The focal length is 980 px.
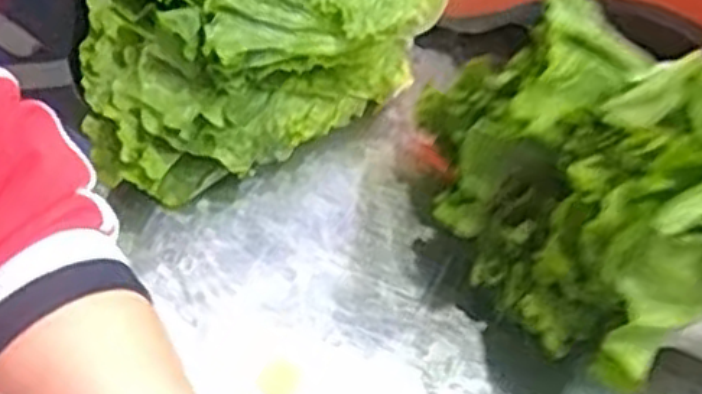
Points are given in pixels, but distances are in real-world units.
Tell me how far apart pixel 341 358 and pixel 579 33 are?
0.675 feet

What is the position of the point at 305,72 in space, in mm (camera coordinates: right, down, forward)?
(-27, -73, 580)

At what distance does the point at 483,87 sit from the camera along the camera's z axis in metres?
0.58

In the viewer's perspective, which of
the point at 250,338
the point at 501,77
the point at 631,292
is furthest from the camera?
the point at 501,77

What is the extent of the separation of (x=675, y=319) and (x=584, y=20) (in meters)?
0.15

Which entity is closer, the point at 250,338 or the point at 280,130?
the point at 250,338

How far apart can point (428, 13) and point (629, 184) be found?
195 millimetres

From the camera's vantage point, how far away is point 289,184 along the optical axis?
609 mm

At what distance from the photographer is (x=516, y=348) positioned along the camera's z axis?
56.1cm

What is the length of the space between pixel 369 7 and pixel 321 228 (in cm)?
13.2

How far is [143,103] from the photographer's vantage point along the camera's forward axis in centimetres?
55.1

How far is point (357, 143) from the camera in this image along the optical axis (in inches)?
25.21

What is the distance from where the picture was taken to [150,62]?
570 millimetres

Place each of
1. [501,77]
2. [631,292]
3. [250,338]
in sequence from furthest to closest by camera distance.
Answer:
[501,77] → [250,338] → [631,292]

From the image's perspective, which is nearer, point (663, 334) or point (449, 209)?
point (663, 334)

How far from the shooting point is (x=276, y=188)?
1.980 feet

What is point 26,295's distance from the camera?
32.3cm

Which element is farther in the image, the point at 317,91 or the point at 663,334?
the point at 317,91

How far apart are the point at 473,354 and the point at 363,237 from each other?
0.305ft

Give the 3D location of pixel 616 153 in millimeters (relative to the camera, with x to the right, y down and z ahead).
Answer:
(121, -20, 485)

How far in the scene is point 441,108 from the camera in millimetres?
579

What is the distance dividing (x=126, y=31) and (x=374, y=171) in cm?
17.7

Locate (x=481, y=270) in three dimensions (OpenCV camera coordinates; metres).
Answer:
(0.070, 0.041, 0.562)
